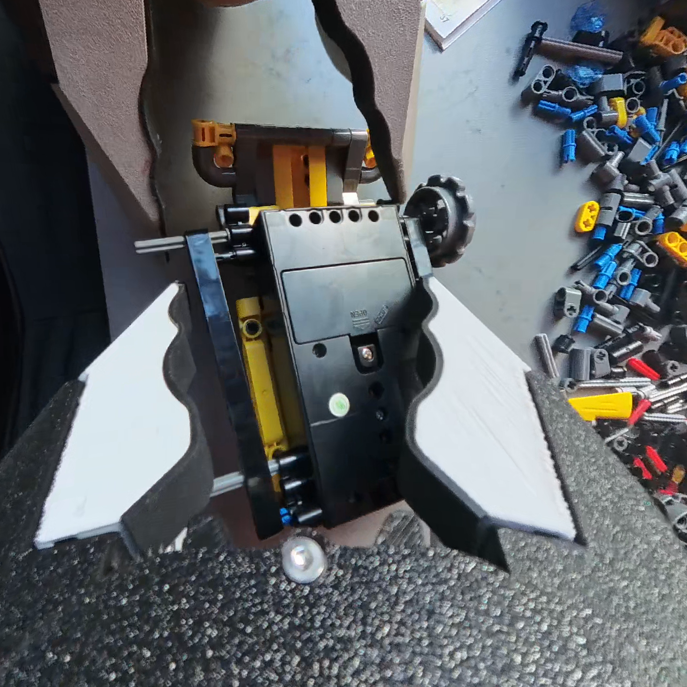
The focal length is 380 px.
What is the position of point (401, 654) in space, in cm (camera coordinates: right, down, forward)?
(0.6, 3.5, 4.7)

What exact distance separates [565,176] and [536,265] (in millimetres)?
48

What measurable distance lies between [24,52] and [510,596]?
36.3 centimetres

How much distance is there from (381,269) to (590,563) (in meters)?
0.104

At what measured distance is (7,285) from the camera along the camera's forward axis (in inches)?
9.39

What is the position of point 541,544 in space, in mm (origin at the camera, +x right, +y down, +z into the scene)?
(30, 30, 63)

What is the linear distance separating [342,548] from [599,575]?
3.7cm

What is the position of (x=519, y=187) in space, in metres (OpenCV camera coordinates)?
(0.089, -0.081, 0.198)

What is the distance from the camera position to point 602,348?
206 millimetres

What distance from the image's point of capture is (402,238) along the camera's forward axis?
0.149 m

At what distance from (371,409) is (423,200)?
0.302 feet

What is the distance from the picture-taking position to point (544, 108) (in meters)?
0.192

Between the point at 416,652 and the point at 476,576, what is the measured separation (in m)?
0.013

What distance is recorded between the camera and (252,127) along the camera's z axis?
13.9cm

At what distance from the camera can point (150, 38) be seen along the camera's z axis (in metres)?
0.091

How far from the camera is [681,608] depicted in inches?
2.30

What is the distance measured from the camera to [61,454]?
0.066 metres

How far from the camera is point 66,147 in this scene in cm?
23.5
